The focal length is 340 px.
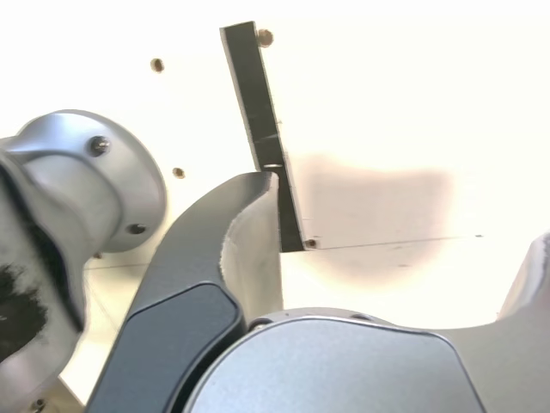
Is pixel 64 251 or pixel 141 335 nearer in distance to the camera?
pixel 141 335

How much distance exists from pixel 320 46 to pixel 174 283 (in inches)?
5.96

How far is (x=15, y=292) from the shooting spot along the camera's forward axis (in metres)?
0.146

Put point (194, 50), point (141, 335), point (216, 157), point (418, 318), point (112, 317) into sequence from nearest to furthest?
point (141, 335) < point (194, 50) < point (216, 157) < point (418, 318) < point (112, 317)

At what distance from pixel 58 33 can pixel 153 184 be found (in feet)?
0.327

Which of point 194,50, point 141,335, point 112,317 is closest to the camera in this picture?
point 141,335

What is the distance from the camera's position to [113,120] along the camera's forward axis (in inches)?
8.31

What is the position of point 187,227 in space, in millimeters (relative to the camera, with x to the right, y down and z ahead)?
(-23, 6, 91)

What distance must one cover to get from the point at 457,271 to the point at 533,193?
71 mm

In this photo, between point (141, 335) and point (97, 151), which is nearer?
point (141, 335)

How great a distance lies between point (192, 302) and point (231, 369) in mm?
20

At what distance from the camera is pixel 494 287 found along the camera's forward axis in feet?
0.795

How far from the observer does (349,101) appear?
189mm

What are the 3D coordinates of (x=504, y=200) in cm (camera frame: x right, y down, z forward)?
(14.5, -0.4, 20.8)

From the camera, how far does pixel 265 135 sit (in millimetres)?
205

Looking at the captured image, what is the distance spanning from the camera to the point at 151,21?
18.0 cm

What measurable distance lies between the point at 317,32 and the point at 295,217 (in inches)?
4.51

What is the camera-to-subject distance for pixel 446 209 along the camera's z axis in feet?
0.707

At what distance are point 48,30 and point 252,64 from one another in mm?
118

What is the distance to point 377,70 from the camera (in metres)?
0.179

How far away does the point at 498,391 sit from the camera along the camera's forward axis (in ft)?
0.164

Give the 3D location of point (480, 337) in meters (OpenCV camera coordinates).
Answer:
(0.036, 0.022, 0.057)

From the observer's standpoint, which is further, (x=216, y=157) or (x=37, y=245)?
(x=216, y=157)
